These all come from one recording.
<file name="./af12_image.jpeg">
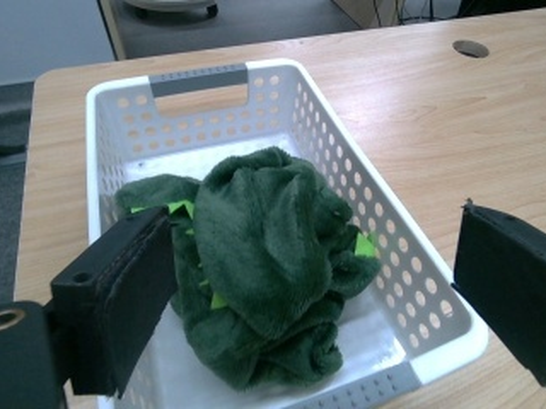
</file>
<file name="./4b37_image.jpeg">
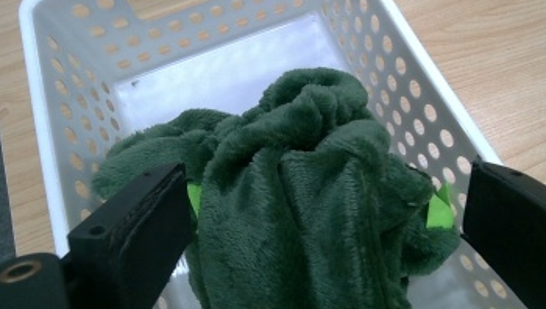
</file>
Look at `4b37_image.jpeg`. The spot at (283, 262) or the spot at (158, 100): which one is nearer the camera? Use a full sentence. Weighing the spot at (283, 262) against the spot at (158, 100) for camera distance, the nearer is the spot at (283, 262).
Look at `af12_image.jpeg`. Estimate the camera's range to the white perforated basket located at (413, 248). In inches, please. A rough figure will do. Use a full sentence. The white perforated basket located at (413, 248) is at a depth of 8 inches.
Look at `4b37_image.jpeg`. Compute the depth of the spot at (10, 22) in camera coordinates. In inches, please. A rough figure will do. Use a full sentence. The distance from the camera to the spot at (10, 22) is 11 inches.
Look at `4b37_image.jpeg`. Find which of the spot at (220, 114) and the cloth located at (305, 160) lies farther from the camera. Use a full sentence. Of the pair the spot at (220, 114) and the cloth located at (305, 160), the one farther out is the spot at (220, 114).
